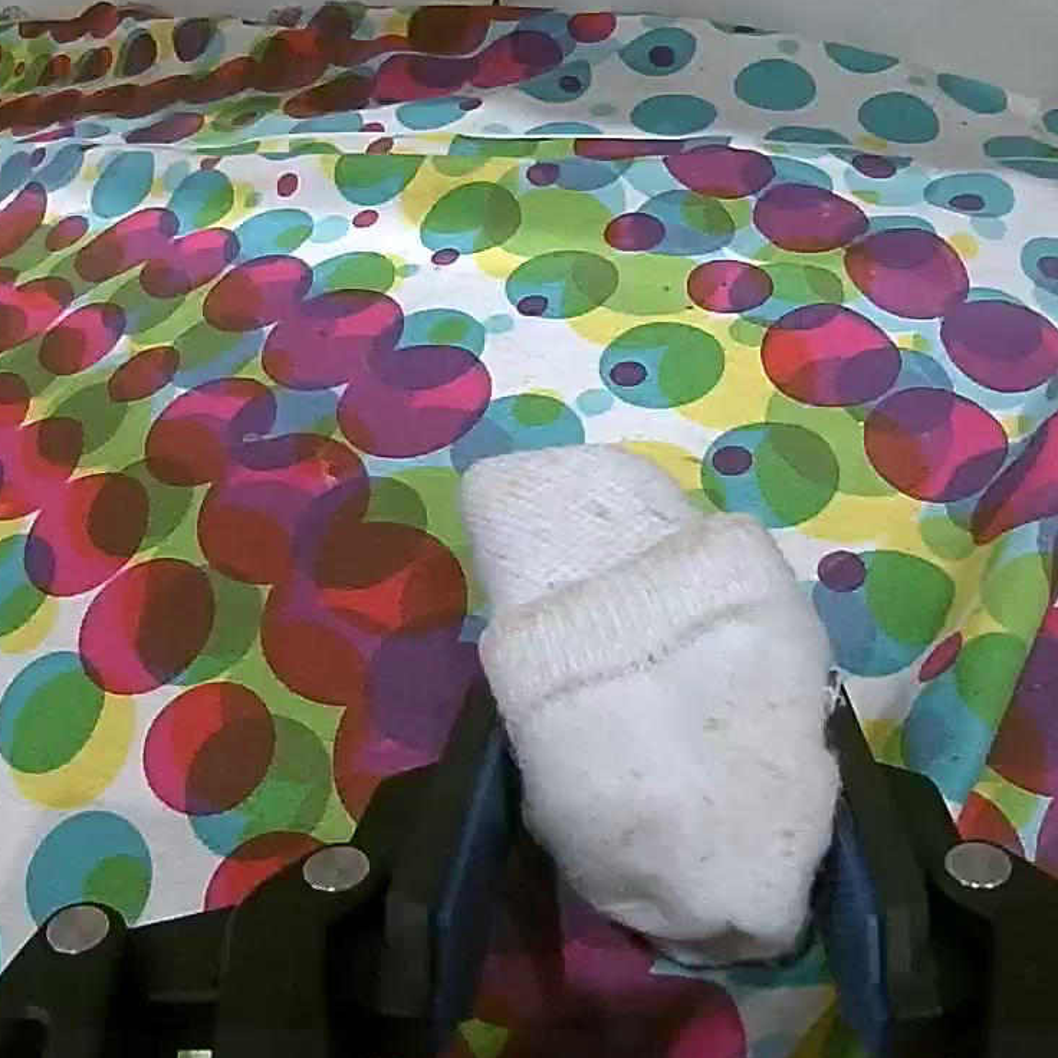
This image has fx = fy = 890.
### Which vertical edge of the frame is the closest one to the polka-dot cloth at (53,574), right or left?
left

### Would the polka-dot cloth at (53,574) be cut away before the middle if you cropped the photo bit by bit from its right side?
no

